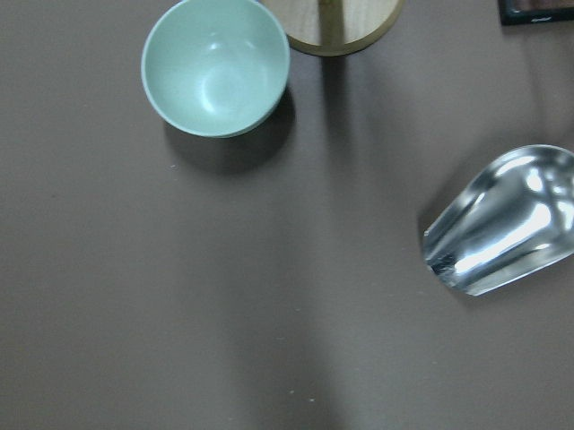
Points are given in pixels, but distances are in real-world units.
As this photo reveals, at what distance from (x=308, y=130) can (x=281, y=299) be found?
167 millimetres

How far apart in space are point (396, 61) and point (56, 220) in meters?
0.380

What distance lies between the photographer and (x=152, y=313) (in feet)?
1.341

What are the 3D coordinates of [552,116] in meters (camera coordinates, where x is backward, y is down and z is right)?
(-0.382, -0.090, 0.245)

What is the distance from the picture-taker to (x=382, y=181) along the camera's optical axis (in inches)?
15.52

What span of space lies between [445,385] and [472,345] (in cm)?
4.3

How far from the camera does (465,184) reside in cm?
38.5

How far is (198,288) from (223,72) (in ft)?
0.710

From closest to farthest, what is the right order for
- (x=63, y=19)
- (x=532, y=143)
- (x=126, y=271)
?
(x=532, y=143), (x=126, y=271), (x=63, y=19)

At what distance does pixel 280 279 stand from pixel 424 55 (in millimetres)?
258

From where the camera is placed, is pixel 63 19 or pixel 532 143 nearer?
pixel 532 143

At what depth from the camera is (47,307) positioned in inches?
16.64

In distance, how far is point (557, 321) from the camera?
14.36 inches

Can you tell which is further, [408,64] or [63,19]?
[63,19]

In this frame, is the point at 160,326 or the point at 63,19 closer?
the point at 160,326

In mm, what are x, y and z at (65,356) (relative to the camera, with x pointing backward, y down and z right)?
(-416, 144, -224)

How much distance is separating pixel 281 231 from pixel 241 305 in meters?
0.081

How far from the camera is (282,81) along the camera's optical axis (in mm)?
361

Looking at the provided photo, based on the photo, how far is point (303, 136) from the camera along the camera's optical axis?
408mm

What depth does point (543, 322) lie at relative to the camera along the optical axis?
36.6 centimetres

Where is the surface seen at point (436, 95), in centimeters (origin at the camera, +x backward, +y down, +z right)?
(-39.6, -11.3, 14.2)

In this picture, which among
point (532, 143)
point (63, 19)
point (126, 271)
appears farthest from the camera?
point (63, 19)

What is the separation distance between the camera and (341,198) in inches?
15.64
